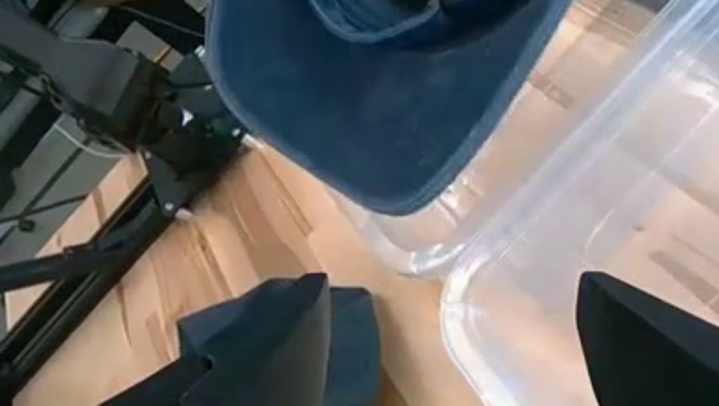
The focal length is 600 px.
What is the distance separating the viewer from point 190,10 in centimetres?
103.0

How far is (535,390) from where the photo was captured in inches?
13.93

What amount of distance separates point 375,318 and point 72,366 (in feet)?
1.391

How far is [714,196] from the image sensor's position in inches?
13.16

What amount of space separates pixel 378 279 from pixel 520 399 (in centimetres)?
25.8

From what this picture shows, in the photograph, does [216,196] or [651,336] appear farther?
[216,196]

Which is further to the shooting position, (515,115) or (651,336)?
(515,115)

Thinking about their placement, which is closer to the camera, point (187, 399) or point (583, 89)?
point (187, 399)

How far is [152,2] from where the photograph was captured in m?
0.995

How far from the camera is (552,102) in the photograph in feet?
1.423

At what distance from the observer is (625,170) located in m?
0.374

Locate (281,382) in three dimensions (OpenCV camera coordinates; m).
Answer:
(-0.010, 0.023, 0.077)

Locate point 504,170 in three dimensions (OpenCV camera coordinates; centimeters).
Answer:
(10.8, -2.4, 43.5)

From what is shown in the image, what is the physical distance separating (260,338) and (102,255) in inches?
25.73

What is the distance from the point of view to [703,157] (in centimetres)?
34.7

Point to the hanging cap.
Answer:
(415, 26)

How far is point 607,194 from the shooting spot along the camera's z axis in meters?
0.375

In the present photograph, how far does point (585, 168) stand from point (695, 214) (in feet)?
0.455
